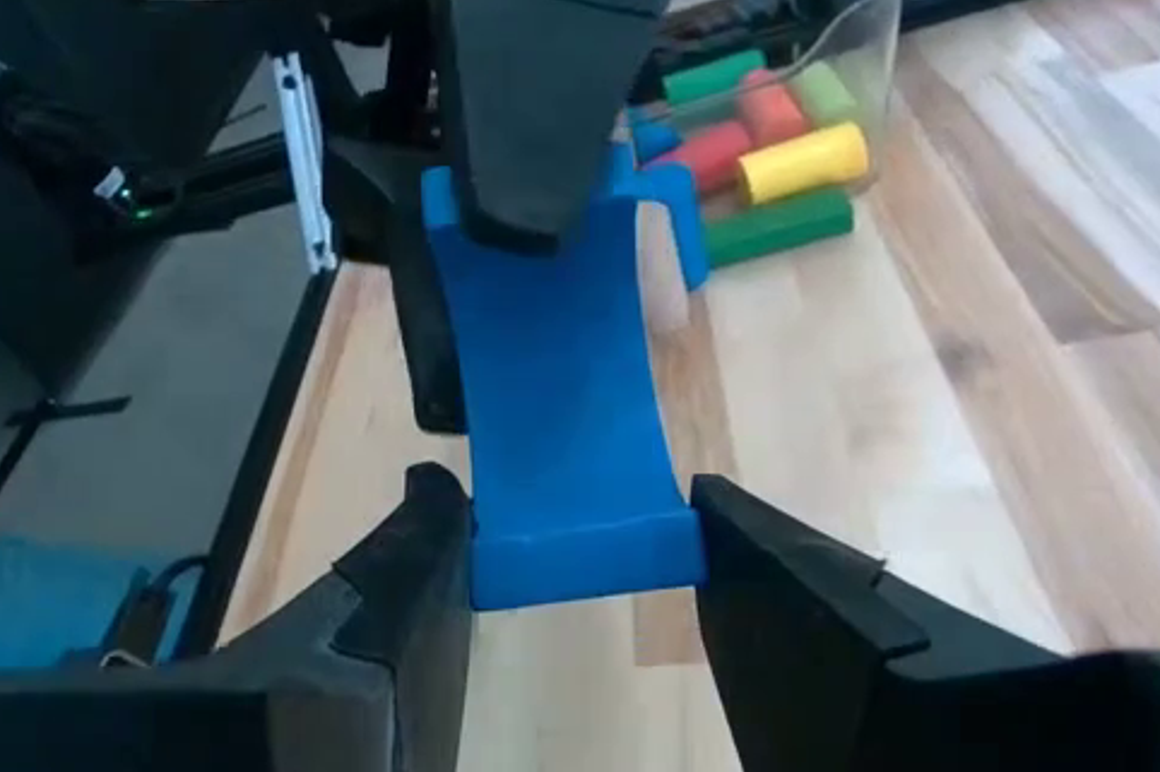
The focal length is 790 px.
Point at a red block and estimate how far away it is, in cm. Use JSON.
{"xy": [708, 152], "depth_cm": 43.3}
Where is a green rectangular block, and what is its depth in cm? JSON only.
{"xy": [800, 220], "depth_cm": 39.1}
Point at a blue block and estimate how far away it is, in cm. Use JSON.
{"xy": [586, 520], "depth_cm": 9.9}
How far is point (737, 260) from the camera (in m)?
0.40
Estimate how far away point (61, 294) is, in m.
2.32
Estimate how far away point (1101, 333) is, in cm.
30.6
